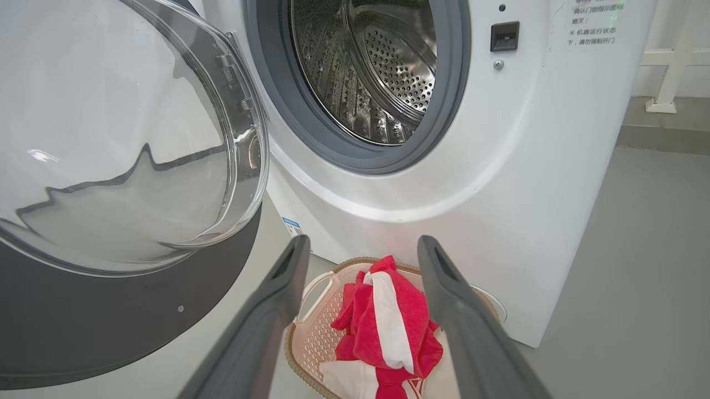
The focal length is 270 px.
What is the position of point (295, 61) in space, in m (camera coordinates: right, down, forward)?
(-0.097, -0.227, 0.452)

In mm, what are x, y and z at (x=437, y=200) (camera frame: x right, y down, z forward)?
(111, 5, 360)

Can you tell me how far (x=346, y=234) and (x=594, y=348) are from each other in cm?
43.7

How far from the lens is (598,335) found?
1.352 ft

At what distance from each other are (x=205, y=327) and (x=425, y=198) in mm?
572

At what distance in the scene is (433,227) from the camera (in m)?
0.375

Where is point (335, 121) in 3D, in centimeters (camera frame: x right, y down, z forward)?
(-3.3, -13.7, 49.5)

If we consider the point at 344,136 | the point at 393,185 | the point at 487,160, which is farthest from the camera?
the point at 344,136

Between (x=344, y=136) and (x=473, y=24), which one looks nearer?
(x=473, y=24)

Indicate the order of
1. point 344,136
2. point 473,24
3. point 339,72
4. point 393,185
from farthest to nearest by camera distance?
1. point 339,72
2. point 344,136
3. point 393,185
4. point 473,24

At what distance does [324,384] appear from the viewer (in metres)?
0.393

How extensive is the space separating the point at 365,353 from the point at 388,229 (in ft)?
0.596

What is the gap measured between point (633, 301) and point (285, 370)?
61.9 cm

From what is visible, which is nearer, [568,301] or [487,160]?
[487,160]

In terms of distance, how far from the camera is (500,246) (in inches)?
12.89

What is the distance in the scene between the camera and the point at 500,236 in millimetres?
318

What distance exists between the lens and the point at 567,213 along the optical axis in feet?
0.836

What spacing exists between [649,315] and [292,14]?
746 mm

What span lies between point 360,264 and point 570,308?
0.370m

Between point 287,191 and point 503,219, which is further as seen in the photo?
point 287,191

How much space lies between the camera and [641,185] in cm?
62.5

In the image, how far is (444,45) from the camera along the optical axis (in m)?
0.248

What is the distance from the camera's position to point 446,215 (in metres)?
0.349
